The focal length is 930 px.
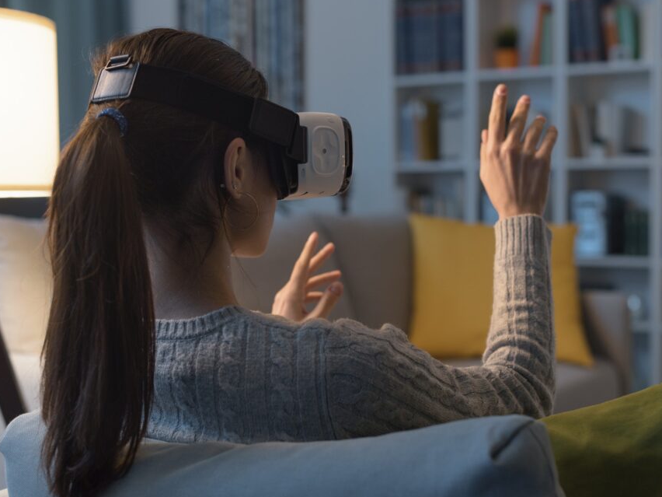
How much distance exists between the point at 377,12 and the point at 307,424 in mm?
3589

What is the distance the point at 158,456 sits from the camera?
0.68 meters

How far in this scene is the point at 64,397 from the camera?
0.72 m

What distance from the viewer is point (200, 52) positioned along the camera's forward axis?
2.72 feet

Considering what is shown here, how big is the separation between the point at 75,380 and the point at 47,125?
38.6 inches

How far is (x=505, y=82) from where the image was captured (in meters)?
3.86

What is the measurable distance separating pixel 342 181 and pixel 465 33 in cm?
298

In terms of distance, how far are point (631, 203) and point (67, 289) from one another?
11.0 feet

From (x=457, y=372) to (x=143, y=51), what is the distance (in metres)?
0.40

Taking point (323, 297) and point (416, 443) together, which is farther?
point (323, 297)

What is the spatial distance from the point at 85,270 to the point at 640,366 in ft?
11.1

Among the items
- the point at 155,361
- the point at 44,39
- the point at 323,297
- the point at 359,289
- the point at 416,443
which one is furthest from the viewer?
the point at 359,289

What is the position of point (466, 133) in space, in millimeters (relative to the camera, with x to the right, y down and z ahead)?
(567, -481, 3866)

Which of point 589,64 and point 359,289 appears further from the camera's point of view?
point 589,64

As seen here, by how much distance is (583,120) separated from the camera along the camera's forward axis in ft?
11.9

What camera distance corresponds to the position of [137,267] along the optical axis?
73 cm

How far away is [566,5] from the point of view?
3571 millimetres

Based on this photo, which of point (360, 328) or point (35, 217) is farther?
point (35, 217)

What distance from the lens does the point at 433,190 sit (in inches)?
163

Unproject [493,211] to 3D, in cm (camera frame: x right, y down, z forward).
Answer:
(66, -15, 378)

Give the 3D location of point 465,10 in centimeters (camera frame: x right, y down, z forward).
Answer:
(55, -97, 376)

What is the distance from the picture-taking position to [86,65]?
415 centimetres

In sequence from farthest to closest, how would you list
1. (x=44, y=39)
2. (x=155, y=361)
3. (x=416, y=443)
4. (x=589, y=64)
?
(x=589, y=64), (x=44, y=39), (x=155, y=361), (x=416, y=443)
